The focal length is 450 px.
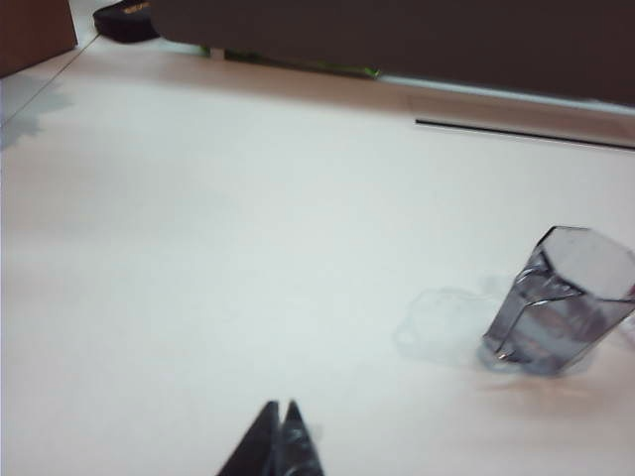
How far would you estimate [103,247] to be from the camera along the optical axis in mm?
410

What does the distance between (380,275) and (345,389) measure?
0.418 feet

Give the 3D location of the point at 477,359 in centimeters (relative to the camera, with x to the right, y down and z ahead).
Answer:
(12.6, 10.0, 37.7)

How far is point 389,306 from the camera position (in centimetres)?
40.5

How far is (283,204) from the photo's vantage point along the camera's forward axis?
49.1 centimetres

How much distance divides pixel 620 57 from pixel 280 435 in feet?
2.852

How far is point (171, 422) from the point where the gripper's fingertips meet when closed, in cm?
24.5

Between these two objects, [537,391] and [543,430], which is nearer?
[543,430]

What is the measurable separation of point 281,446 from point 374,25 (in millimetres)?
720

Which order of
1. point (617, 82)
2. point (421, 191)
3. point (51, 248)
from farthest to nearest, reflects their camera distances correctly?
point (617, 82) > point (421, 191) > point (51, 248)

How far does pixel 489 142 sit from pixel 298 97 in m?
0.294

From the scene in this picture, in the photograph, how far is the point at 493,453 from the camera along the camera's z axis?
12.56 inches

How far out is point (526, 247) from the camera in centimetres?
49.5

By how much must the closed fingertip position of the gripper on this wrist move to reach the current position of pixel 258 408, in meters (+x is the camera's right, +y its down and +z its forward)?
(-0.038, 0.082, 0.224)

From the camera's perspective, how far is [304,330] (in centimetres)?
37.3

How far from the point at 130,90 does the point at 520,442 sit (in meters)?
0.622

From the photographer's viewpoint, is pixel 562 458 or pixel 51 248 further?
pixel 51 248

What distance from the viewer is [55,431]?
28.8 centimetres

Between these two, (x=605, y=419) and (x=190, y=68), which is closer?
(x=605, y=419)

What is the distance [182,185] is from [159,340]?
0.655 feet

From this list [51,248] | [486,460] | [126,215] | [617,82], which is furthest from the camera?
[617,82]

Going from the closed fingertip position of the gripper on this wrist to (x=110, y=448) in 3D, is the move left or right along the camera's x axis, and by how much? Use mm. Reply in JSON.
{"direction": "left", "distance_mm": 127}

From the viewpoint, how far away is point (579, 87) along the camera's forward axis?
0.768 meters

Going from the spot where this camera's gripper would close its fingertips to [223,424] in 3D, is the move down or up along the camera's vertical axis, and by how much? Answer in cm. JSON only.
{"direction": "down", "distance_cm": 8.8}

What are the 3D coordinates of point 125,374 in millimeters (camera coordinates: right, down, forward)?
(-143, 97, 324)

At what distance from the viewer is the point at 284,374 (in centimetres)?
34.1

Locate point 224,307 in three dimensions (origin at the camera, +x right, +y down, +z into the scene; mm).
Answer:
(-85, 58, 379)
